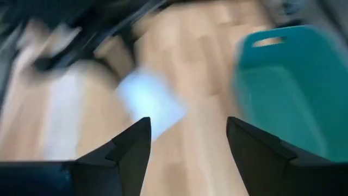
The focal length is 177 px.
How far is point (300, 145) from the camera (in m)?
0.369
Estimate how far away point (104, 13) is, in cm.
18.0
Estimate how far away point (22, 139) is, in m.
0.392
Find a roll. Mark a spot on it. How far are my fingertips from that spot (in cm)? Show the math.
Where the fingertips would meet: pixel (190, 126), depth ≈ 10.9 cm
Roll: pixel (149, 104), depth ≈ 41.7 cm
Ahead = object depth - fingertip depth = 41.7 - 10.9 = 30.8 cm
Right of the fingertips ≈ -6.7 cm
Down from the fingertips ≈ -0.2 cm
Straight-line distance = sqrt(ahead^2 + right^2 + down^2) = sqrt(30.8^2 + (-6.7)^2 + (-0.2)^2) = 31.5 cm
